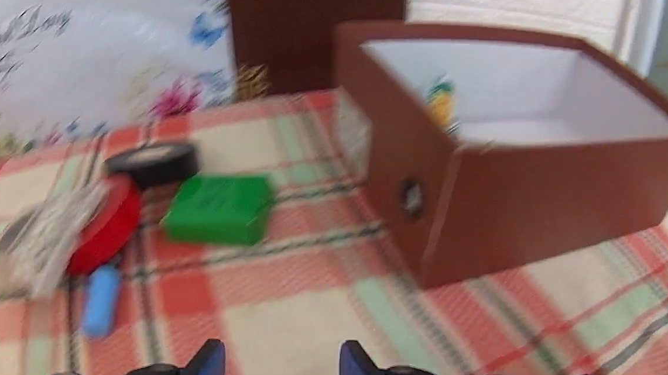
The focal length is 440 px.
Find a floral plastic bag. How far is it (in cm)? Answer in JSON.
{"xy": [17, 48], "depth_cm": 32.2}
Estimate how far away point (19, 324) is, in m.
0.22
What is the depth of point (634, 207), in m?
0.24
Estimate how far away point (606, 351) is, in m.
0.20
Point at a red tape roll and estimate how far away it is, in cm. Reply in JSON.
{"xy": [110, 229], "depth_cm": 23.5}
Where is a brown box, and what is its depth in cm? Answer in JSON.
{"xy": [555, 200], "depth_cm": 20.6}
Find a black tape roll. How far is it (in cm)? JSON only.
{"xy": [154, 162], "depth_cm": 28.5}
